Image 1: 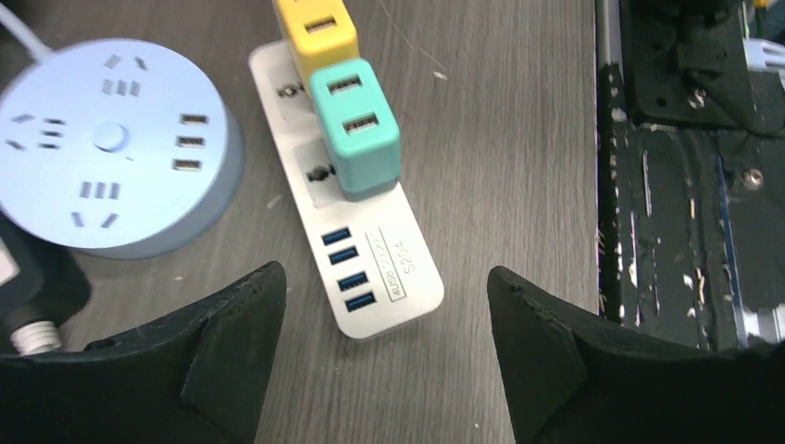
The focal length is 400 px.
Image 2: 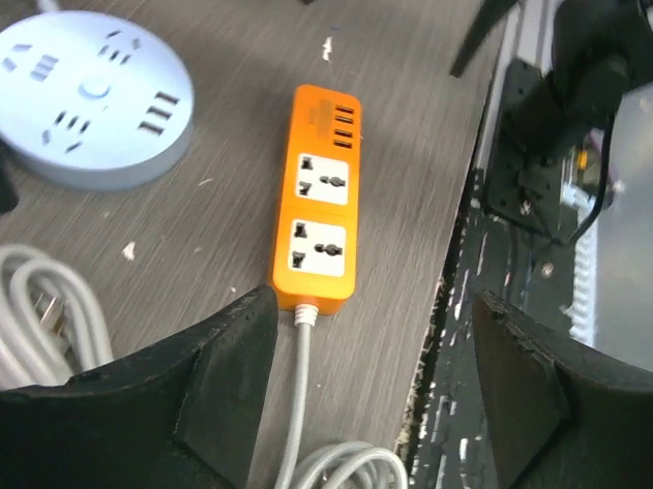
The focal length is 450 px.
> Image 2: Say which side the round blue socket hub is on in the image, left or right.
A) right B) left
B
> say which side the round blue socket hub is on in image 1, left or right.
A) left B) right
A
